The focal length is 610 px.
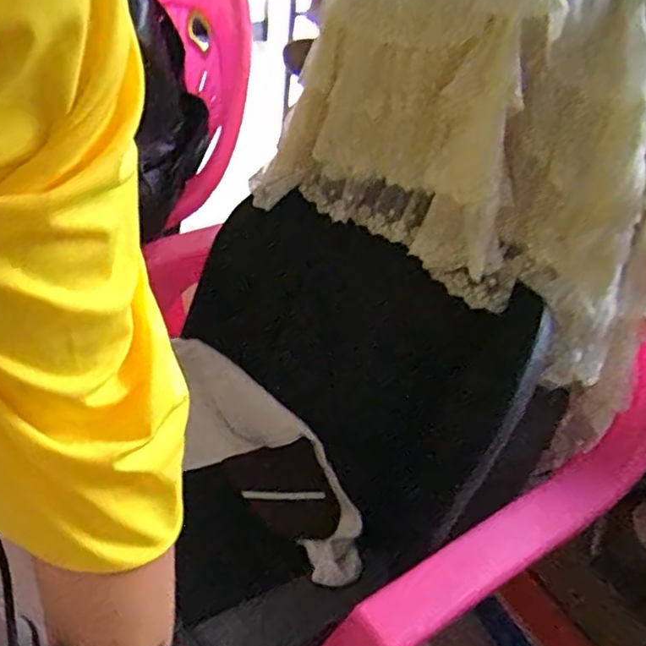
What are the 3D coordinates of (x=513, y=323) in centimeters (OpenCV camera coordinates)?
(17.2, 0.1, 57.5)

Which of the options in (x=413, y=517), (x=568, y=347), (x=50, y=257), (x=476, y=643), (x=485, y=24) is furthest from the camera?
(x=476, y=643)

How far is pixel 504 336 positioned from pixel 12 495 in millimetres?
447

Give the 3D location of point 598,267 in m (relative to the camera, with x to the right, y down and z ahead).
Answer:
(0.234, -0.047, 0.549)

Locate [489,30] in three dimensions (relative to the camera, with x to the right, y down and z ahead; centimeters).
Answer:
(12.9, -23.1, 49.9)

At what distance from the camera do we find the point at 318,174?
0.688 metres

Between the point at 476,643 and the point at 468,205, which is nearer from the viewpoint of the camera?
the point at 468,205

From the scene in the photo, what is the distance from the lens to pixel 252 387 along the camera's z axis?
0.749 m

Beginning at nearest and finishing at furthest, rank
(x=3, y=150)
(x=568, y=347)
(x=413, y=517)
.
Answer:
(x=3, y=150) < (x=568, y=347) < (x=413, y=517)

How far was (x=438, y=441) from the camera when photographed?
0.668 m

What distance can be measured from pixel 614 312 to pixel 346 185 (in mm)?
292

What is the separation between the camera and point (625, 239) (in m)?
0.555

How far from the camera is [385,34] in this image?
567 millimetres

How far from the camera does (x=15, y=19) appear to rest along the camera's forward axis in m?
0.173

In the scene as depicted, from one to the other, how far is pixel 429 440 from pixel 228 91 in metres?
0.514

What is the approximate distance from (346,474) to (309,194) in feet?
1.098

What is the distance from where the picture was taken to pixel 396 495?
693 millimetres

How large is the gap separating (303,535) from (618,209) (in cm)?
46.7

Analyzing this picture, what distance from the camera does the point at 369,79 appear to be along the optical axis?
0.594m

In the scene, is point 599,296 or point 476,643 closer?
point 599,296

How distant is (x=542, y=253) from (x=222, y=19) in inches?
20.53

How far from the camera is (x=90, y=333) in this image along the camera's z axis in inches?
10.19

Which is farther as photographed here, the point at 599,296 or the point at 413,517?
the point at 413,517
